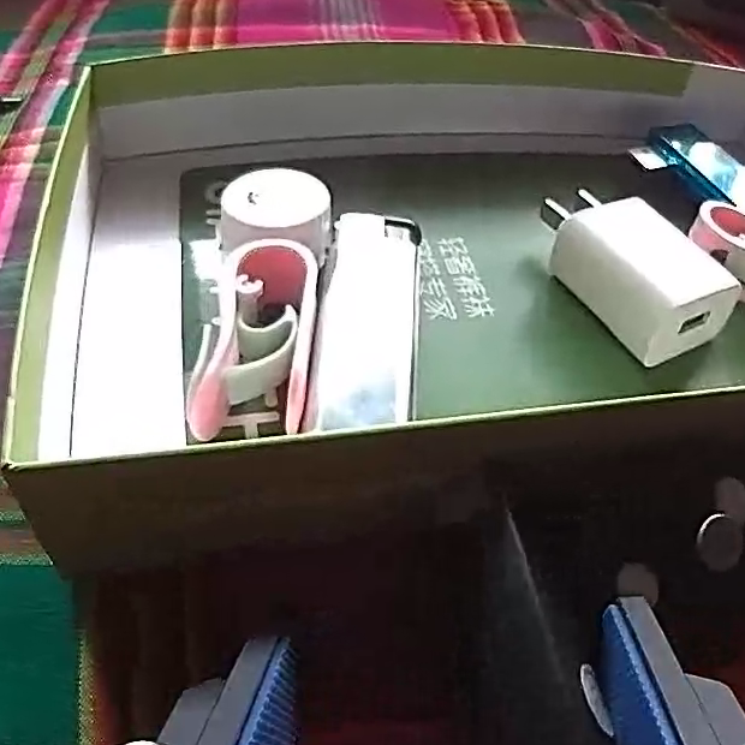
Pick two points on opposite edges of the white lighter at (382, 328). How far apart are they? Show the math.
Real size: about 2.2 cm
Endpoints: (319, 320), (418, 333)
Size in the image = sqrt((418 - 319)^2 + (333 - 320)^2) = 100 px
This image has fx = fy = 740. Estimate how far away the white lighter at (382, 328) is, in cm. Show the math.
Depth = focal length * real size / size in the image = 740 * 2.2 / 100 = 16.3 cm
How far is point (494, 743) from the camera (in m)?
0.12
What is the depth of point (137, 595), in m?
0.13
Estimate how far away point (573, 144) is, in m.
0.24
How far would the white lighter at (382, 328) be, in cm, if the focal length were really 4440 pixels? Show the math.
Depth = focal length * real size / size in the image = 4440 * 2.2 / 100 = 97.7 cm
